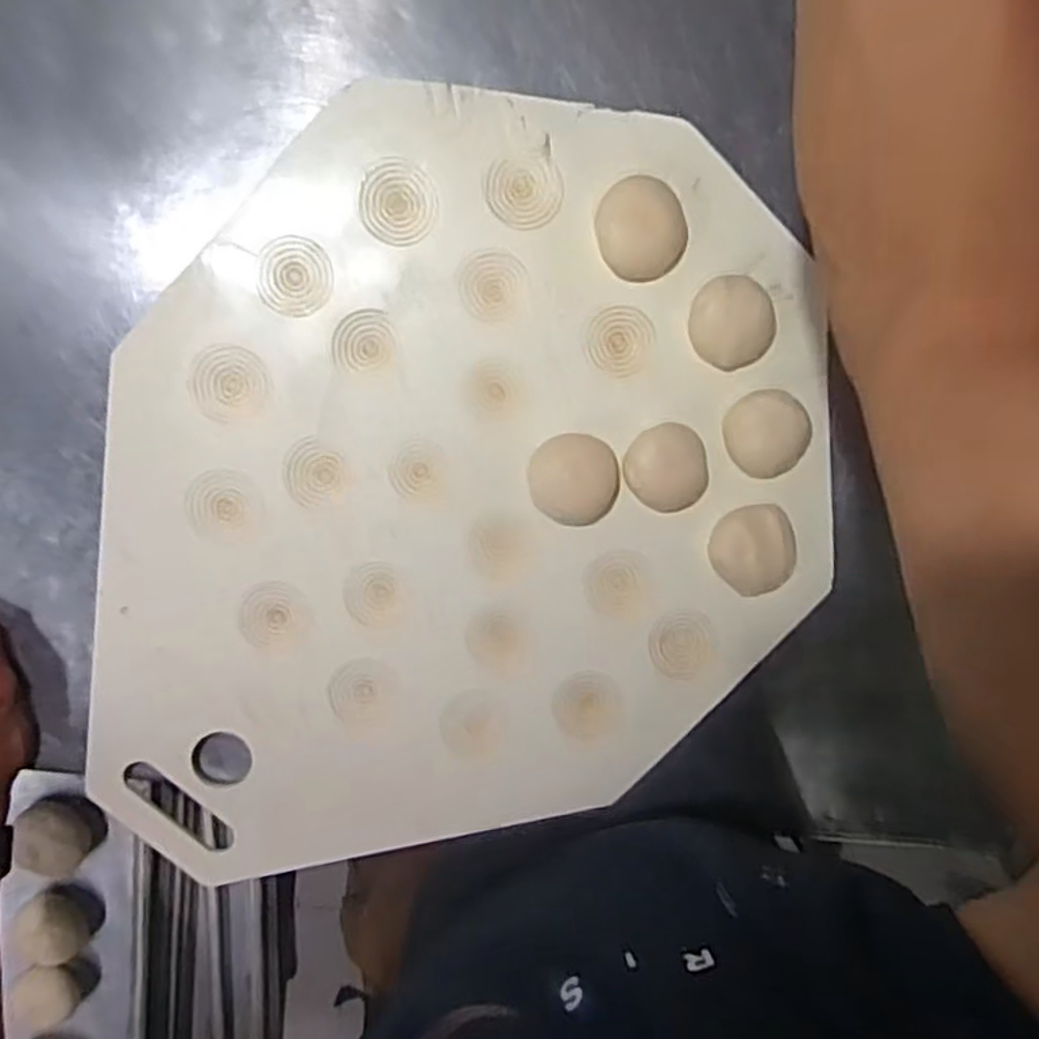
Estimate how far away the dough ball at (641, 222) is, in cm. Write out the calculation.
Endpoints: (641, 175), (641, 282)
Actual span ≈ 5.9 cm
Apparent span = 282 − 175 = 107 px
Focal length ≈ 800 px
Depth = focal length × actual span / apparent span = 800 × 5.9 / 107 = 44.1 cm
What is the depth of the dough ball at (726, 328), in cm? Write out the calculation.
Endpoints: (732, 274), (732, 371)
Actual span ≈ 5.4 cm
Apparent span = 371 − 274 = 97 px
Depth = focal length × actual span / apparent span = 800 × 5.4 / 97 = 44.5 cm
